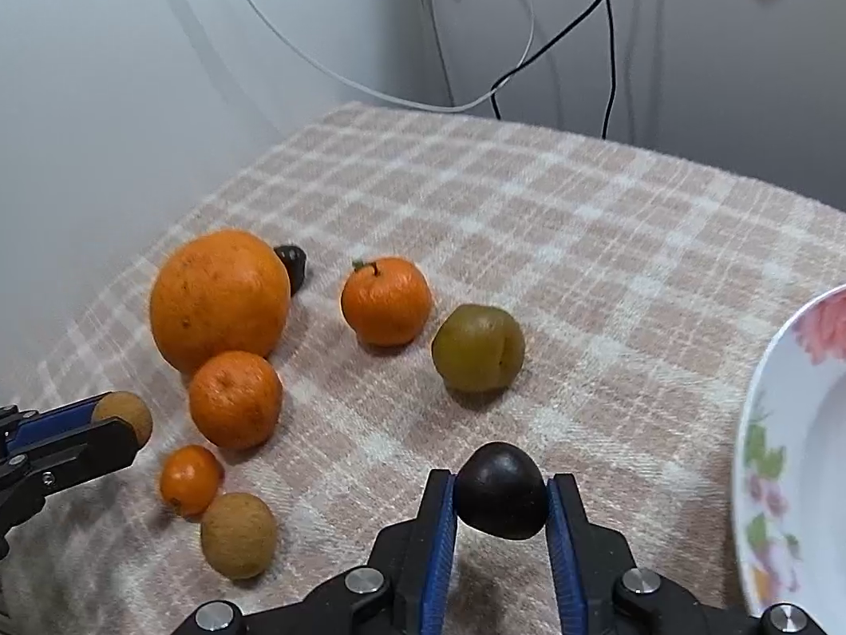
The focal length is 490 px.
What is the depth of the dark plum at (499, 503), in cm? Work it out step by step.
Physical size ≈ 2.2 cm
Edge pixels: (489, 534), (517, 448)
Size in the image = sqrt((517 - 489)^2 + (534 - 448)^2) = 90 px
Depth = focal length * physical size / size in the image = 490 * 2.2 / 90 = 12.0 cm
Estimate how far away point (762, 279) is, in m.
0.196
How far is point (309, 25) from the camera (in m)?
0.359
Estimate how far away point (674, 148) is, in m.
0.421
